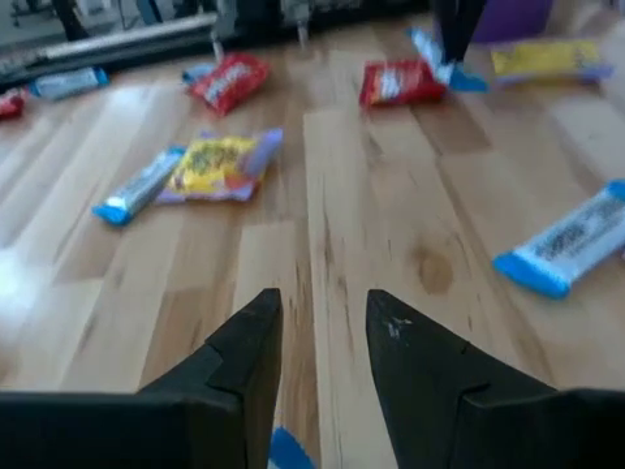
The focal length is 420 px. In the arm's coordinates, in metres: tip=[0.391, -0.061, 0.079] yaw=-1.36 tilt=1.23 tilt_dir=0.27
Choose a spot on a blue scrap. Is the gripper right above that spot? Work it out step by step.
Blue scrap: pixel (287, 448)
Where the gripper would land: (357, 455)
Error right in the image ≈ -0.025 m
Error up in the image ≈ -0.003 m
Image right, in the arm's axes = (cos(yaw), sin(yaw)) = (cos(-1.36), sin(-1.36)) = (0.209, -0.978)
Image up, in the arm's axes = (-sin(yaw), cos(yaw)) = (0.978, 0.209)
Move = error right × image right + error up × image up = -0.025 × (0.209, -0.978) + (-0.003) × (0.978, 0.209) = (-0.008, 0.024) m
New position = tip + move = (0.391, -0.061) + (-0.008, 0.024) = (0.383, -0.037) m
Distance to move = √((-0.008)² + 0.024²) = 0.025 m
Lined up (within 0.02 m)? 0.025 ≥ 0.02, so no
